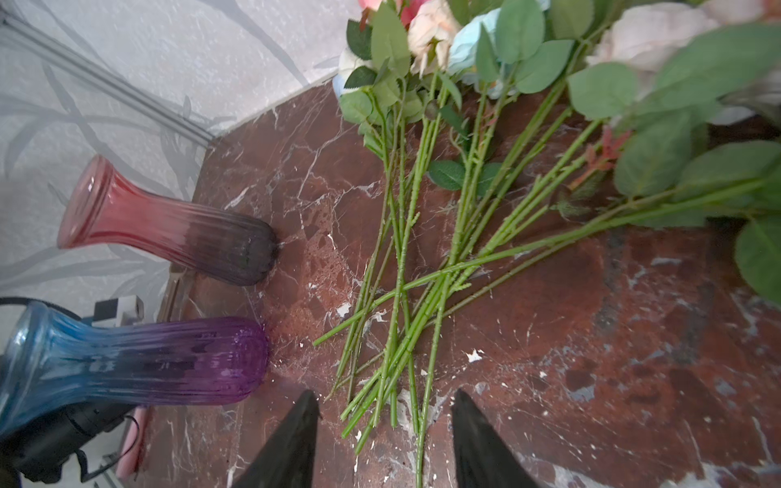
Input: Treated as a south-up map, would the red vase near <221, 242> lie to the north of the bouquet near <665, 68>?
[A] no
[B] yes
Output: B
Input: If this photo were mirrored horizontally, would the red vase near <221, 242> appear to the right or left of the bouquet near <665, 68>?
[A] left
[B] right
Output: B
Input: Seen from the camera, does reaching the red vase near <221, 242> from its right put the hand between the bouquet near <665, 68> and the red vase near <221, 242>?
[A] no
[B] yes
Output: B
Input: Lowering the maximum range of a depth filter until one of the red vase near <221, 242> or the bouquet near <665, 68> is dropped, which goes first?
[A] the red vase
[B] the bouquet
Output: A
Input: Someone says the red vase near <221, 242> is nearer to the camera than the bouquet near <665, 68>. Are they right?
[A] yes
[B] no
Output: B
